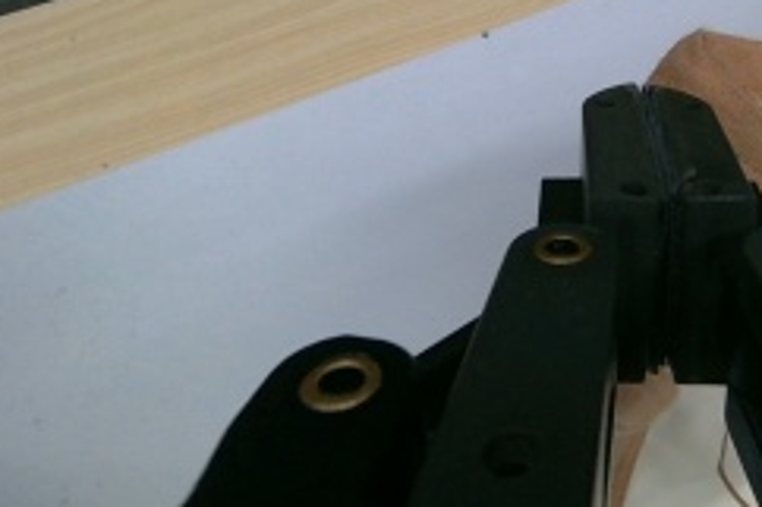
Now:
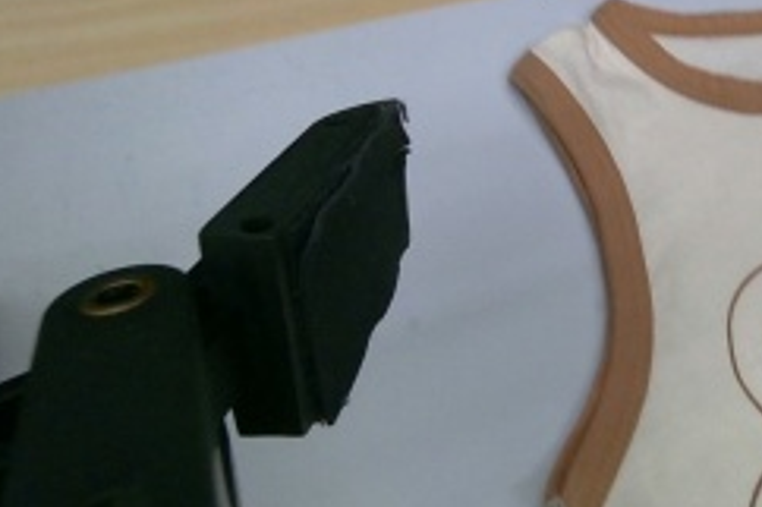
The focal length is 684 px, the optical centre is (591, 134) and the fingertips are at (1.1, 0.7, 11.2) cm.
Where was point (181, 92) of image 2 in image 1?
[111, 210]
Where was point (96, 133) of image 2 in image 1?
[26, 268]
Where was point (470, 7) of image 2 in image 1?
[410, 70]
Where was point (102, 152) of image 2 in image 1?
[33, 288]
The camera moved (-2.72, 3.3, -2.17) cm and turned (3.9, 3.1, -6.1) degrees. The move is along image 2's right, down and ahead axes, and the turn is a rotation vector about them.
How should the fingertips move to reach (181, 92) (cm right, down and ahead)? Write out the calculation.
In image 1: (111, 210)
Lens distortion: small
Without the rotation = (111, 210) rotated by (-3.9, -3.1, 6.1) degrees = (41, 205)
Shift in x = 41 − 181 = -140 px
Pixels from centre = 41 − 591 = -550 px
Depth = (focal length × move right − pixels from centre × move ahead) / shift = (684 × (-2.72) − (-550) × (-2.17)) / (-140) = (-1860.48 − 1193.5) / (-140) = -3053.98 / (-140) = 21.8 cm
Right of the camera = (x − centre x) × depth / focal length = (181 − 591) × 21.8 / 684 = -13.1 cm
Down from the camera = (y − centre y) × depth / focal length = (92 − 134) × 21.8 / 684 = -1.3 cm
From the fingertips = (right, down, depth) − fingertips = (-13.1, -1.3, 21.8) − (1.1, 0.7, 11.2) = (-14.2, -2.0, 10.6) cm
Would the fingertips close on that exact spot? no
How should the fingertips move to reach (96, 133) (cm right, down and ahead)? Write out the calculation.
In image 1: (26, 268)
Lens distortion: small
Without the rotation = (26, 268) rotated by (-3.9, -3.1, 6.1) degrees = (-62, 258)
Shift in x = -62 − 96 = -158 px
Pixels from centre = -62 − 591 = -653 px
Depth = (focal length × move right − pixels from centre × move ahead) / shift = (684 × (-2.72) − (-653) × (-2.17)) / (-158) = (-1860.48 − 1417.01) / (-158) = -3277.49 / (-158) = 20.7 cm
Right of the camera ≈ -15.2 cm
Down from the camera ≈ 0.0 cm
From the fingertips = (right, down, depth) − fingertips = (-15.2, 0.0, 20.7) − (1.1, 0.7, 11.2) = (-16.3, -0.7, 9.5) cm
Would the fingertips close on that exact spot? no
